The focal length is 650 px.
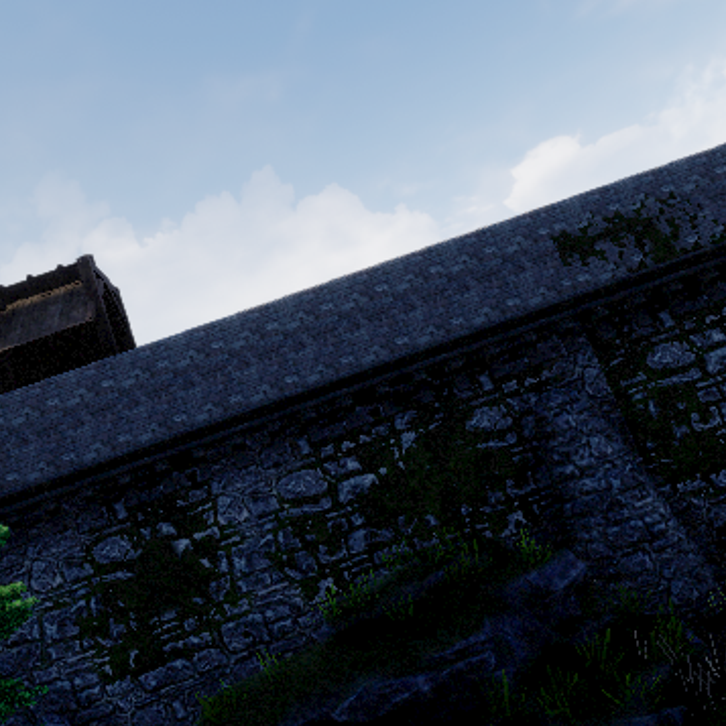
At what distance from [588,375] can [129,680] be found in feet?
45.6

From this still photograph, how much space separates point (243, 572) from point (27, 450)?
6316mm

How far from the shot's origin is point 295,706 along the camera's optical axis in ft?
34.5

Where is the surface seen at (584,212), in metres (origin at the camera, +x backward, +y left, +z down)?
(-18.02, -5.66, -3.91)

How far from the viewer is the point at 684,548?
15461 mm

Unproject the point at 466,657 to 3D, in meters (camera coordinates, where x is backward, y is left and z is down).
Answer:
(-10.57, -1.59, 4.71)

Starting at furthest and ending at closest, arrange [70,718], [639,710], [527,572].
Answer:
[70,718] → [527,572] → [639,710]

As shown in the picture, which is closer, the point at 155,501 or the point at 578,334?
the point at 155,501

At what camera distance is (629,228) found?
59.1 feet

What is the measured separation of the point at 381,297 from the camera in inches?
675

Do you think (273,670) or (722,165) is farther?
(722,165)

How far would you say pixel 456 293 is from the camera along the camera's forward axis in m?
17.3

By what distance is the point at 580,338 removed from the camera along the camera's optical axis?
1784 centimetres

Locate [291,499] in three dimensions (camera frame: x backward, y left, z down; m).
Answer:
(-16.43, 1.89, 3.50)

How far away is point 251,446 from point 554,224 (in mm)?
9812

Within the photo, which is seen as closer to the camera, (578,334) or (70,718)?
(70,718)

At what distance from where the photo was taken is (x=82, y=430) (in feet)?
52.0

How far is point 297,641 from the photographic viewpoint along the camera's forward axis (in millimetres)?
15770

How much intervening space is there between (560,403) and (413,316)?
4216 millimetres

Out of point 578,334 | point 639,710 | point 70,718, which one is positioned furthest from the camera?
point 578,334

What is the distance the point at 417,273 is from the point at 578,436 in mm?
5635

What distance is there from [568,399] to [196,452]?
943 cm

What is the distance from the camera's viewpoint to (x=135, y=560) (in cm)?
1580
